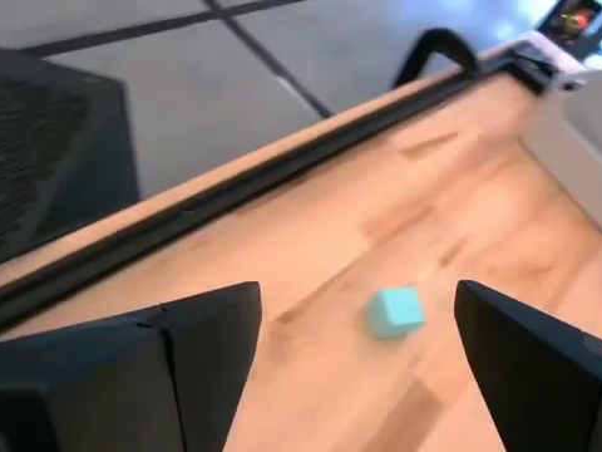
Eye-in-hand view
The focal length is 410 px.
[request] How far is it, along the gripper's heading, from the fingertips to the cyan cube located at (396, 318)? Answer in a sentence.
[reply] The remaining forward travel before the fingers are even with the cyan cube located at (396, 318) is 16.0 cm.
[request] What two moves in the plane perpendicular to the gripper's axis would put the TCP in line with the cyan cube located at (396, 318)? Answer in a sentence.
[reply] To line the gripper up with the cyan cube located at (396, 318) in its own frame, it should move 4.4 cm to the right and 10.6 cm down.
